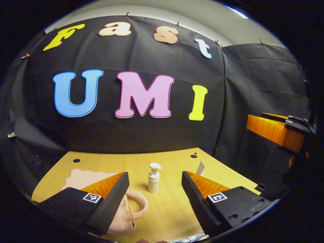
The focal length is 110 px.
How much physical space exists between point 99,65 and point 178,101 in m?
0.59

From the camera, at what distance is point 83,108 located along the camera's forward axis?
0.52m

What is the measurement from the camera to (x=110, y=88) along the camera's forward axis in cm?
56.3

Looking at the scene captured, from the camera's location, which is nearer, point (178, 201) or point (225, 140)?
point (178, 201)

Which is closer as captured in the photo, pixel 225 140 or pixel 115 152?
pixel 115 152

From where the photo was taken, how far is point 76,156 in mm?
549

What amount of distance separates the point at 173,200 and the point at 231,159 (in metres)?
0.78

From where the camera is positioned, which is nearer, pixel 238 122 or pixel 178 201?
pixel 178 201

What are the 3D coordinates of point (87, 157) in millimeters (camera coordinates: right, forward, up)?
(-509, 586, -276)

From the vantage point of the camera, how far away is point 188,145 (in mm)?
863

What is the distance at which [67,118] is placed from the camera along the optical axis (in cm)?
51.8

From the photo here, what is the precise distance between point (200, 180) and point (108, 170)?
57.4 centimetres

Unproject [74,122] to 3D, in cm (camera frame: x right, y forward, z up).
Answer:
(-56.7, 54.0, 0.0)

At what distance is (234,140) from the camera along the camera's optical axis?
0.83 m

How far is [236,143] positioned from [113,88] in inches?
42.45

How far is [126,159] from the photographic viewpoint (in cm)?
65.7

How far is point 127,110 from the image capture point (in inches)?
24.79

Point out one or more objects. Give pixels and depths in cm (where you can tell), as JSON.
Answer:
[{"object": "wooden table", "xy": [169, 215]}, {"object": "white tube", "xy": [200, 167]}, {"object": "pink suitcase", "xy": [84, 175]}, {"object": "white pump bottle", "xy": [153, 177], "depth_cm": 35.8}]
